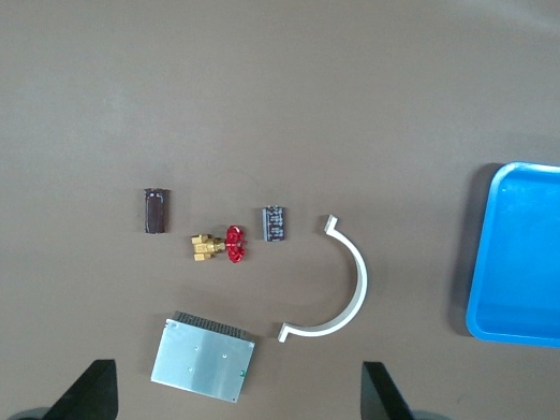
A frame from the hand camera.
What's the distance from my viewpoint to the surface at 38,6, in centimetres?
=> Depth: 55.8 centimetres.
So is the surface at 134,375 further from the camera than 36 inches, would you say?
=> no
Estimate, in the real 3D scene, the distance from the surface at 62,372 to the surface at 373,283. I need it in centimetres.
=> Somewhere around 49.3 centimetres.
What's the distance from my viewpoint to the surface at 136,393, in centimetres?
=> 62.1 centimetres or so.
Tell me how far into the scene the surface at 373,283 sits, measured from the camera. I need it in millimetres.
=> Approximately 625 millimetres.
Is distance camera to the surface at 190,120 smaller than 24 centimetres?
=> no
